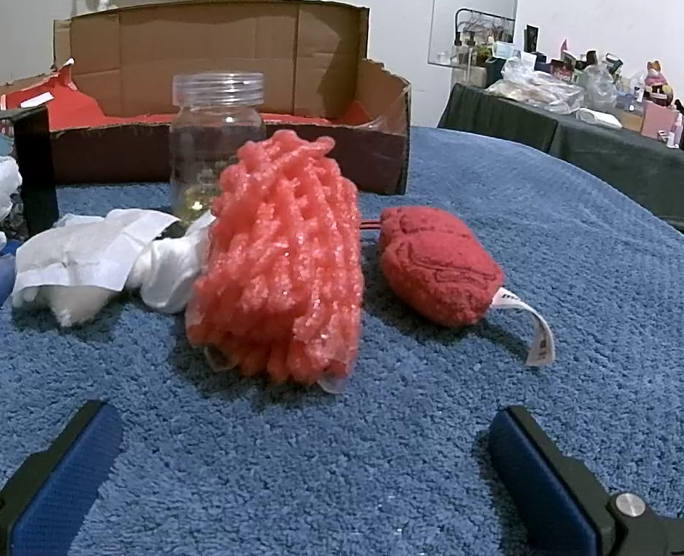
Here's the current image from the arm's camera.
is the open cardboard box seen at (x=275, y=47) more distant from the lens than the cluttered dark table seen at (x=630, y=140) no
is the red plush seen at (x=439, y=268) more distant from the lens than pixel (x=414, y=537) yes
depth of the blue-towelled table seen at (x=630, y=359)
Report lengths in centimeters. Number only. 15
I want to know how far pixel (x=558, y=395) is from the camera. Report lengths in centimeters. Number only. 13
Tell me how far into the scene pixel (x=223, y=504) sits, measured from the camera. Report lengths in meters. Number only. 0.08
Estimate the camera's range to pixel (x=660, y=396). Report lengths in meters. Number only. 0.13
